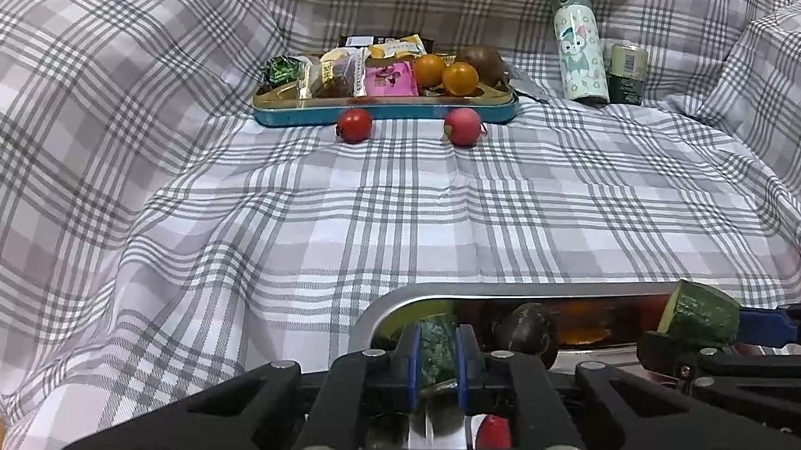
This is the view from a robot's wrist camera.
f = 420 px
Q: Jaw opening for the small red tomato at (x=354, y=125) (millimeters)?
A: 35
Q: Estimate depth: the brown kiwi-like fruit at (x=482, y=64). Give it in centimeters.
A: 45.9
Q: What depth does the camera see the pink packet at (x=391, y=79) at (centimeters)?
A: 43.7
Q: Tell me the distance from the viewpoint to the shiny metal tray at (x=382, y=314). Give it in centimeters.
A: 21.4
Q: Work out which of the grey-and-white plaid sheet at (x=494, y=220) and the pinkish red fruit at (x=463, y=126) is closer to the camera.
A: grey-and-white plaid sheet
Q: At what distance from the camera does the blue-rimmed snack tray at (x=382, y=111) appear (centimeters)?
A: 42.2
